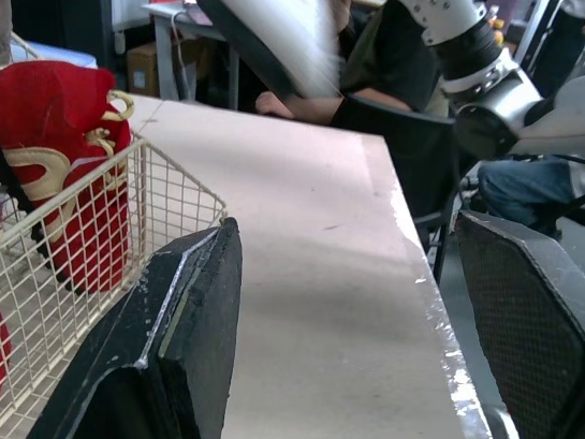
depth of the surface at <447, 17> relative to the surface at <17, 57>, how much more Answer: Roughly 0.065 m.
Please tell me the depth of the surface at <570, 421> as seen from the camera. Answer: Roughly 0.062 m.
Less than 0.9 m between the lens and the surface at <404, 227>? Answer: Yes.
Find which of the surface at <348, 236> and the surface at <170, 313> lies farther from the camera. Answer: The surface at <348, 236>.
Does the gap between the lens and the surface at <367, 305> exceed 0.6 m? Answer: No.
